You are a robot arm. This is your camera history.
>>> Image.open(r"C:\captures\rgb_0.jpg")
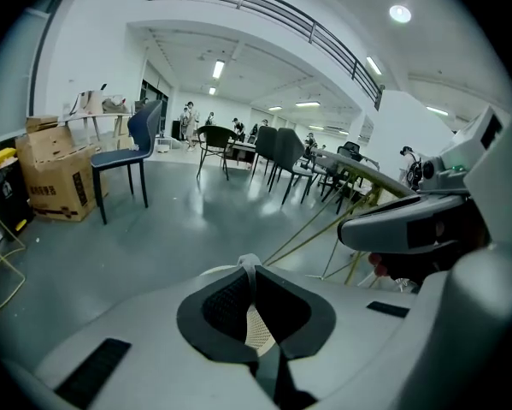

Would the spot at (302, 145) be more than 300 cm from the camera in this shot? no
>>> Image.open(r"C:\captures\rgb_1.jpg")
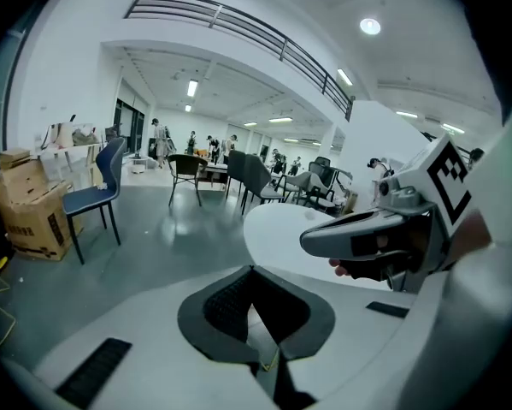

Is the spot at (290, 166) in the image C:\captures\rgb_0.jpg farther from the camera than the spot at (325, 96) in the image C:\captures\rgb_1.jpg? no
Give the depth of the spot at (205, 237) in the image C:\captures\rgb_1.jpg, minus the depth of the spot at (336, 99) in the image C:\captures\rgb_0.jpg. -182 cm
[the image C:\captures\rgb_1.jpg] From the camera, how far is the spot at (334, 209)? 313 cm
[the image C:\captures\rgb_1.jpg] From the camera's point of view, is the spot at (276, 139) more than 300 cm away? yes
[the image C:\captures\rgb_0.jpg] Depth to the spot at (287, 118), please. 487 cm
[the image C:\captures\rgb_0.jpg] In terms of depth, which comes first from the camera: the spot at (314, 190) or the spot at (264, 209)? the spot at (264, 209)
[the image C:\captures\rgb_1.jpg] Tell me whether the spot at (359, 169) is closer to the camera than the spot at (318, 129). yes
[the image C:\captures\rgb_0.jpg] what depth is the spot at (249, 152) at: 262 cm
